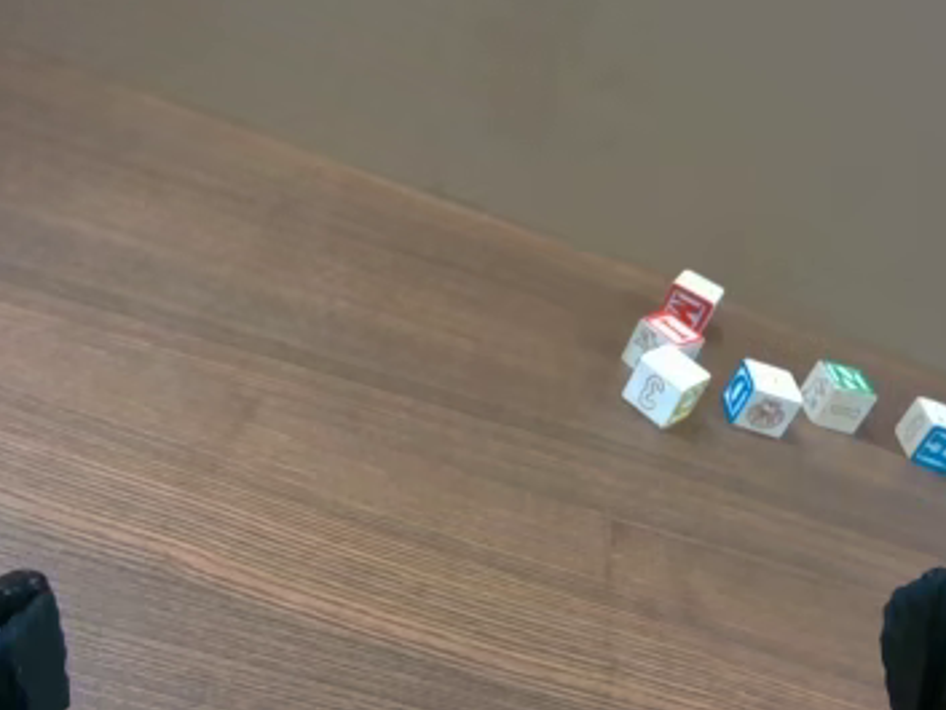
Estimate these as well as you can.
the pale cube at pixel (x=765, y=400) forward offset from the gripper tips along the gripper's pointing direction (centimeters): 34
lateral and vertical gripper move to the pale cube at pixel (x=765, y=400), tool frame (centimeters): 15 right, 18 down
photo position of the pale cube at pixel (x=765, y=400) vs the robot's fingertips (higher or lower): higher
